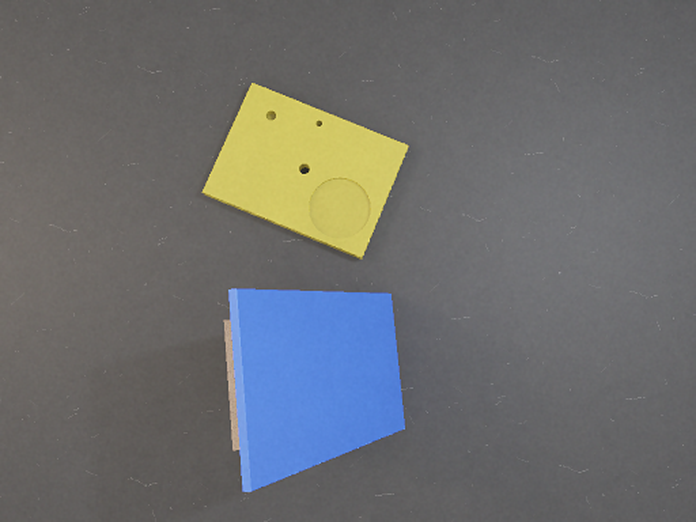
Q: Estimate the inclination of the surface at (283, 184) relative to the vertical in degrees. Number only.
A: 90
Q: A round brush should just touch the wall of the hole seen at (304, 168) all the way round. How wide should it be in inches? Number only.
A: 0.4
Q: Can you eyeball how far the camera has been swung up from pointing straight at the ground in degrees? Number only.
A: 7
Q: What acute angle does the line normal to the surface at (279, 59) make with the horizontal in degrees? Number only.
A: 90
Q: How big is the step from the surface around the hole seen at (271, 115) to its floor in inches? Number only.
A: 0.3
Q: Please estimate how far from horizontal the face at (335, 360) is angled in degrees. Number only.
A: 59
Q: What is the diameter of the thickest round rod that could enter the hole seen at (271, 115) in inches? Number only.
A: 0.3
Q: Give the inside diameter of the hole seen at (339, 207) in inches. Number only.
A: 2.0
